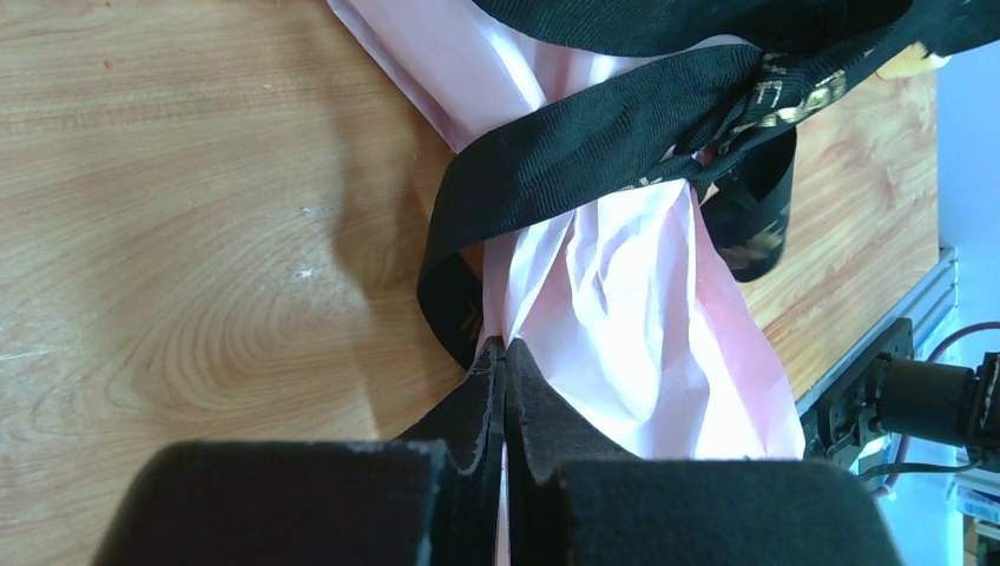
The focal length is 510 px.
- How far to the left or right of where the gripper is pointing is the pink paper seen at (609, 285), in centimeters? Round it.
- Should be 3 cm right.
